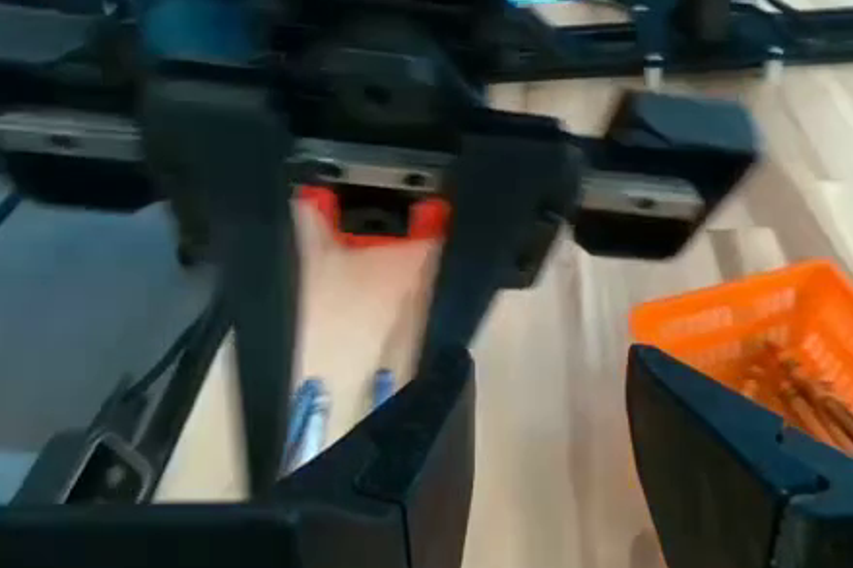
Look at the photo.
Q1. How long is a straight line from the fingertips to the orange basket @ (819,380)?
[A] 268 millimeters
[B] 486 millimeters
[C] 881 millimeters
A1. [A]

